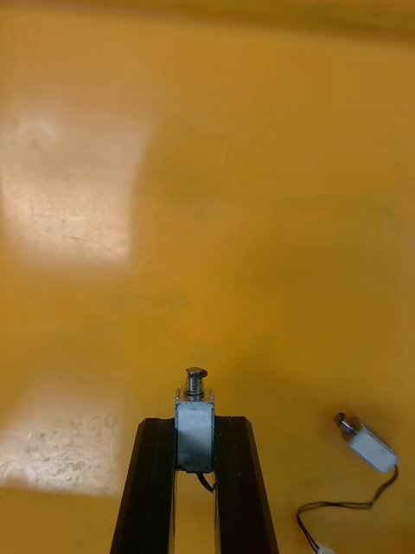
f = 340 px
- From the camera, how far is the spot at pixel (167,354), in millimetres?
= 153
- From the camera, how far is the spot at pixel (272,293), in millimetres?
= 151
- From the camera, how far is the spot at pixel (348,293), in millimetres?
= 150
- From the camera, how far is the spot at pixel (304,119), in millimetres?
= 143
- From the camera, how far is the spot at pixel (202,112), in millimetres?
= 143
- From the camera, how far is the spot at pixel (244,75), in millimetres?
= 141
